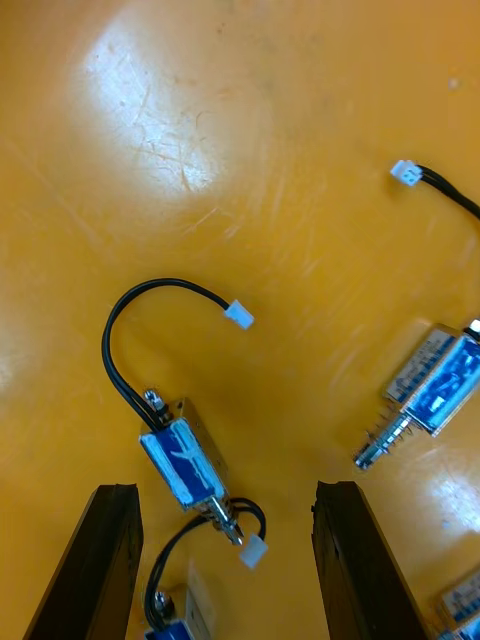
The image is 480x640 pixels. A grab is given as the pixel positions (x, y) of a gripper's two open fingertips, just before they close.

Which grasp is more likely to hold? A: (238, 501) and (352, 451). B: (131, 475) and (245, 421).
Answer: B

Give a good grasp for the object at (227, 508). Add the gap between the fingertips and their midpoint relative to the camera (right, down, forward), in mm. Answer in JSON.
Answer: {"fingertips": [[132, 470], [237, 413]], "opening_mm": 39, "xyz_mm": [-15, 42, 125]}

